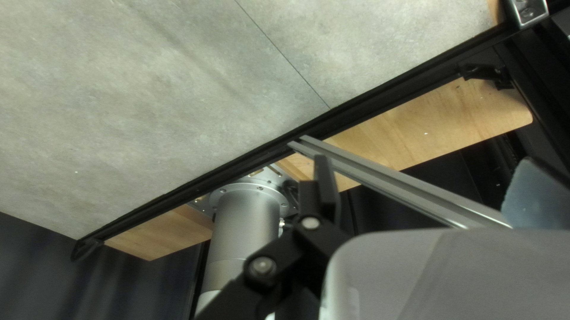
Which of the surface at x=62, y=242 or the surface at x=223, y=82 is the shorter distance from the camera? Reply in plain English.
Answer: The surface at x=223, y=82 is closer.
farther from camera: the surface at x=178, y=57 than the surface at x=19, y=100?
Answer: no
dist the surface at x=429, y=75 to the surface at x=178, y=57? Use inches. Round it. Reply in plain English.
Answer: 9 inches or so.
